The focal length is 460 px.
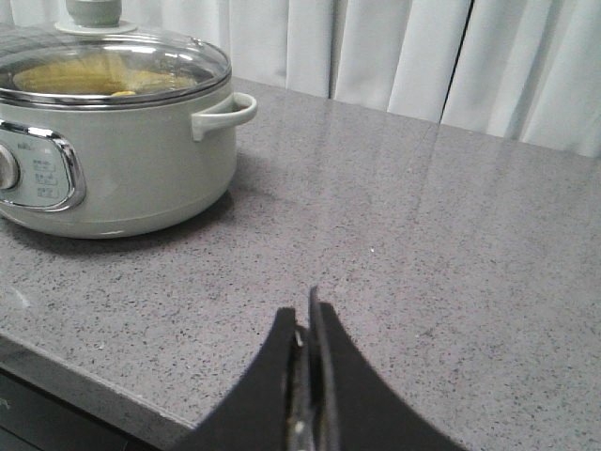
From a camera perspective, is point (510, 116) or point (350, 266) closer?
point (350, 266)

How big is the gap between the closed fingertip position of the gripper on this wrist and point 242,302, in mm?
270

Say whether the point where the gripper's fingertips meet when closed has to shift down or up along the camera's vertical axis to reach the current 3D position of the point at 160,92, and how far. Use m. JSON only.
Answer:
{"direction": "up", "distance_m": 0.129}

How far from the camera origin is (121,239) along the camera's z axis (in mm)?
434

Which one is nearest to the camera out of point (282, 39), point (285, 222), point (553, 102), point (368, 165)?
point (285, 222)

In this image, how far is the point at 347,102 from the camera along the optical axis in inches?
32.30

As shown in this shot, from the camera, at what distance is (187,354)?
33.0cm

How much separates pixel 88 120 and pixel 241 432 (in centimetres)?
33.4

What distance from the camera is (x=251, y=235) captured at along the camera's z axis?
1.502 feet

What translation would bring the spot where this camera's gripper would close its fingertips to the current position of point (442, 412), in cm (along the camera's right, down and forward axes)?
(9.3, 9.9, 19.2)

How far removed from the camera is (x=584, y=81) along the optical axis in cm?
66.2

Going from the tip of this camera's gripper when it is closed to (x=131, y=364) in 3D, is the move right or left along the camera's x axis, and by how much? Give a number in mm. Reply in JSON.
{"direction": "left", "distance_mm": 117}

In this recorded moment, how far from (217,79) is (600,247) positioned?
1.415 ft

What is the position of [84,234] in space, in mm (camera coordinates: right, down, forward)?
(-183, 17, 401)

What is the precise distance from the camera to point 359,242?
464 millimetres

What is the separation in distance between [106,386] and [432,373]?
0.224 metres

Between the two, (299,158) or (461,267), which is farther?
(299,158)

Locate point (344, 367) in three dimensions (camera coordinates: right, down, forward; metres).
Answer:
(0.008, 0.027, 0.083)

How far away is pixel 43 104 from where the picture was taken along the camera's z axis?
0.339 metres

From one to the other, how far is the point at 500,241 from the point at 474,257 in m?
0.051

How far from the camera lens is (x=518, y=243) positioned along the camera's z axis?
1.605ft

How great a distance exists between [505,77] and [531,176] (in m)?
0.174

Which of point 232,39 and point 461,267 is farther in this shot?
point 232,39

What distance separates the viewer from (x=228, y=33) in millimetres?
856

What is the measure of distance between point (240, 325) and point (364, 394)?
0.961 feet

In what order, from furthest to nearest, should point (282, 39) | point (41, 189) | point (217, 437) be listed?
point (282, 39) > point (41, 189) > point (217, 437)

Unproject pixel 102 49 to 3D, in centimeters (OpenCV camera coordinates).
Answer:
(-20.6, -17.4, 49.2)
